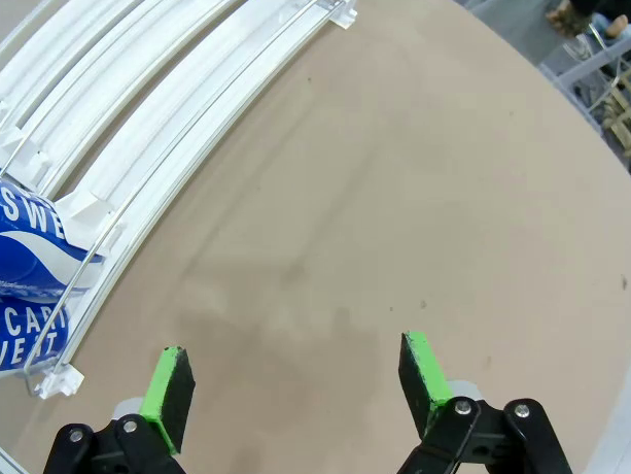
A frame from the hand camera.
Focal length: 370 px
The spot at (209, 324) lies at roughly 24 centimeters from the camera.
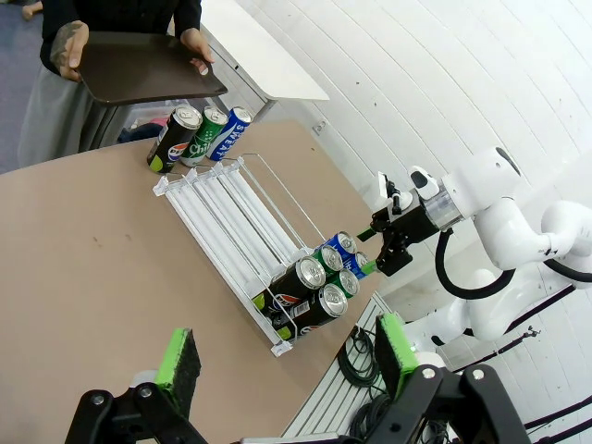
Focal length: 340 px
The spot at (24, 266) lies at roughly 35 centimeters from the camera.
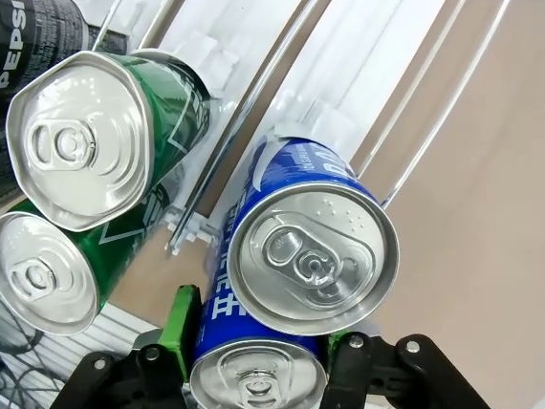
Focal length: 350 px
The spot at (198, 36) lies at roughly 19 centimeters from the camera.
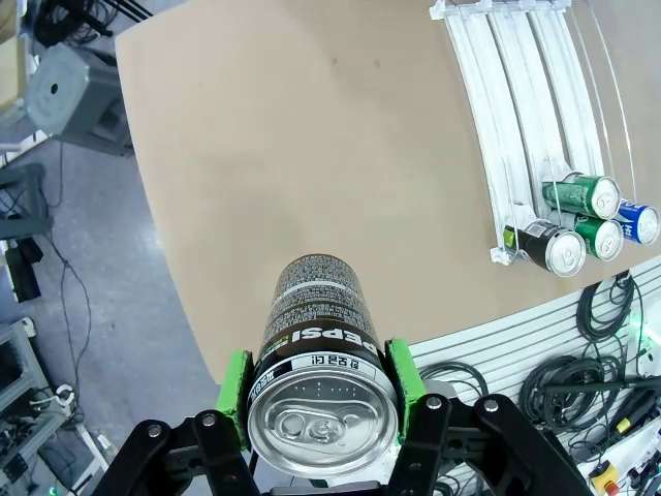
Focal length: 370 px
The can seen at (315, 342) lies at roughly 13 centimeters from the camera.
